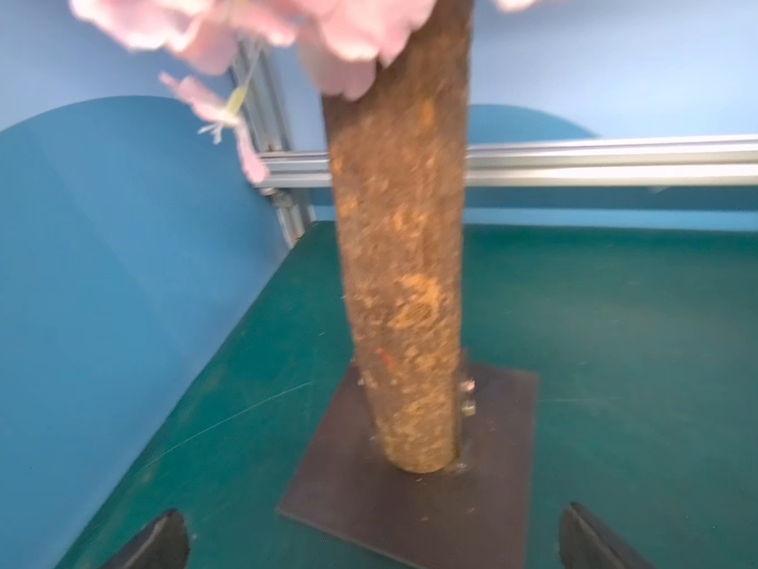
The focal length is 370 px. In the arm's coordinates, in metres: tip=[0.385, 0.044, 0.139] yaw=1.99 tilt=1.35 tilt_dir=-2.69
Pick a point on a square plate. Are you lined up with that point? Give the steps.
Square plate: at (423, 527)
Spot straight below the gripper: below the picture
Error right in the picture ≈ 0.009 m
Error up in the picture ≈ 0.039 m
Picture right, in the arm's axes = (cos(yaw), sin(yaw)) = (cos(1.99), sin(1.99)) = (-0.407, 0.913)
Picture up, in the arm's axes = (-sin(yaw), cos(yaw)) = (-0.913, -0.407)
Move = error right · picture right + error up · picture up = 0.009 · (-0.407, 0.913) + 0.039 · (-0.913, -0.407) = (-0.039, -0.008) m
New position = tip + move = (0.385, 0.044) + (-0.039, -0.008) = (0.346, 0.036) m
Distance to move = √((-0.039)² + (-0.008)²) = 0.040 m
Lined up (within 0.02 m)? 0.040 ≥ 0.02, so no
